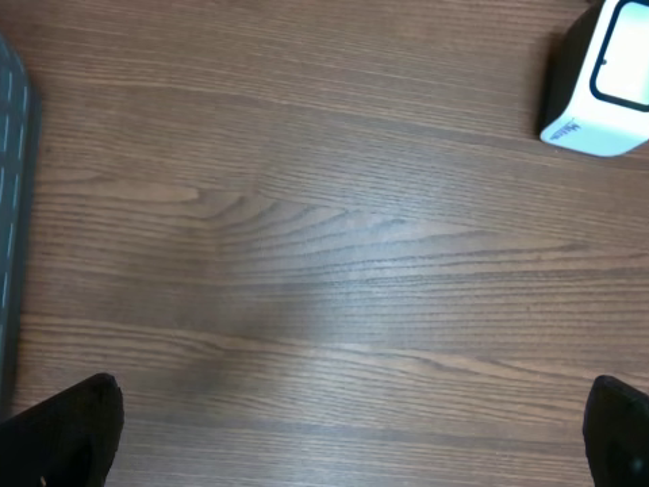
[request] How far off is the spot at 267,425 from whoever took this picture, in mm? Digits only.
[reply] 385
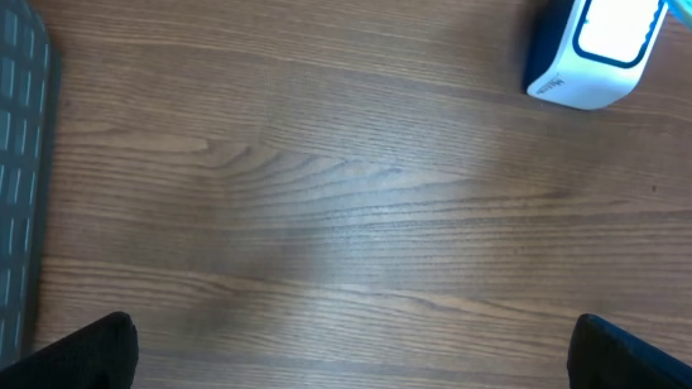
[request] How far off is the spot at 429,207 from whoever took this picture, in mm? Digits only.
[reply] 412
